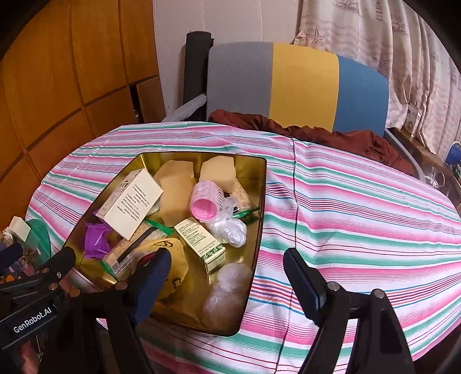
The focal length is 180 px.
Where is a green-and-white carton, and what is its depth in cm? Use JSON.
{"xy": [202, 244], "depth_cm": 20.5}
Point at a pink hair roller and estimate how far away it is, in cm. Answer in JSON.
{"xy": [206, 206], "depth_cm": 21.8}
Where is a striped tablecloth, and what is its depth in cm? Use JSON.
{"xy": [360, 207], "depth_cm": 28.0}
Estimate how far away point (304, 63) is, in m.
0.668
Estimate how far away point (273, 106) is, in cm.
85.4
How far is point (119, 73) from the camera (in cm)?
71.7
